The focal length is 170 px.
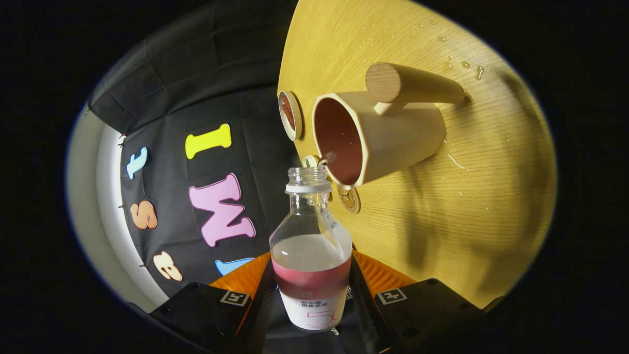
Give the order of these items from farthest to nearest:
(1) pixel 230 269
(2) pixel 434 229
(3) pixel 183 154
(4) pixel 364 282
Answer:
1. (3) pixel 183 154
2. (1) pixel 230 269
3. (2) pixel 434 229
4. (4) pixel 364 282

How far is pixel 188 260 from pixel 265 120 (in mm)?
1011

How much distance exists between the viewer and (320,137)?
16.3 cm

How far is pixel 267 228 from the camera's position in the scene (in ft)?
2.47

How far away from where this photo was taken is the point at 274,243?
0.347 feet

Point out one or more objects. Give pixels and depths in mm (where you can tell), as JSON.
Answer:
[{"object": "bottle", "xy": [310, 249], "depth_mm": 96}, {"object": "tabletop", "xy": [470, 208]}, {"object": "cup handle", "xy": [412, 84]}]

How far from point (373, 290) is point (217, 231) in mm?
839

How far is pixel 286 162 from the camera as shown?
846mm

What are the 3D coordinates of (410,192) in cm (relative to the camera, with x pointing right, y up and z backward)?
(14.0, -2.5, -21.6)

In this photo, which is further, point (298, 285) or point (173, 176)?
point (173, 176)

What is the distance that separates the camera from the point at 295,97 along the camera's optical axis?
531 millimetres

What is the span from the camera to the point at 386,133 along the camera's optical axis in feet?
0.32

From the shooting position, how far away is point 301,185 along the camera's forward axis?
10.8 cm

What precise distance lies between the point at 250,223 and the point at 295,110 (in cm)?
60.5

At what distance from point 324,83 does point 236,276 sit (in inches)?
17.09

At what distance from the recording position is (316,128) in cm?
15.8

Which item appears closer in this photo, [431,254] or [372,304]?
[372,304]

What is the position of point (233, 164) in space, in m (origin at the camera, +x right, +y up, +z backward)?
(-0.414, 0.076, -0.788)
